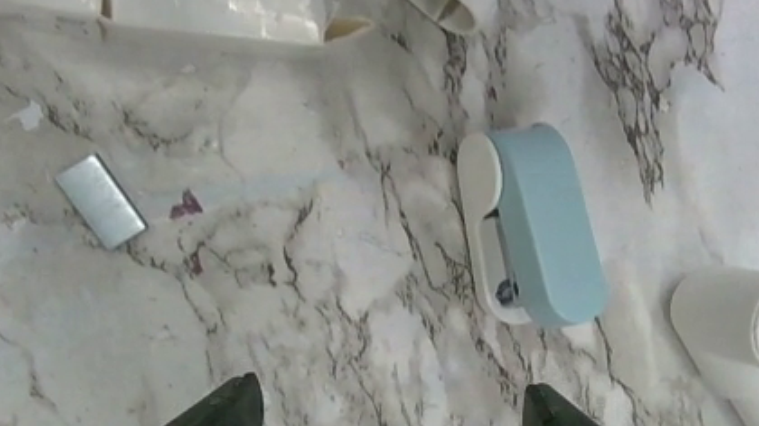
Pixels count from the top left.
> Along the tool's pointing axis, how far past the tip is the stapler at (539,275)?
0.062 m
> Along the tool's pointing axis, how far past the tip is the marble?
0.183 m
> sideways move needed to align with the marble?
0.143 m right
> gripper has to go right for the stapler at (539,275)?
Yep
